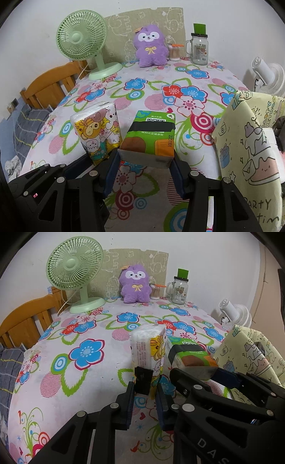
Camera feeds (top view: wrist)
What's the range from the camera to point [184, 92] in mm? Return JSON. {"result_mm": 273}
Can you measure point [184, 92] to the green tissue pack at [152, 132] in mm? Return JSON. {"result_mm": 199}
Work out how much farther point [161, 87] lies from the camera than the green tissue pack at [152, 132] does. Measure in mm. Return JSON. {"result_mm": 188}
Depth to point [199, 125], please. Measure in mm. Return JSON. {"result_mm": 192}
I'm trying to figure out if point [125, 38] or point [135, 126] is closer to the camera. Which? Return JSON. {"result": "point [135, 126]"}
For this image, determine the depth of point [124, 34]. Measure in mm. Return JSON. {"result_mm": 472}
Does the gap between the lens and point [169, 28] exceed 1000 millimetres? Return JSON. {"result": false}
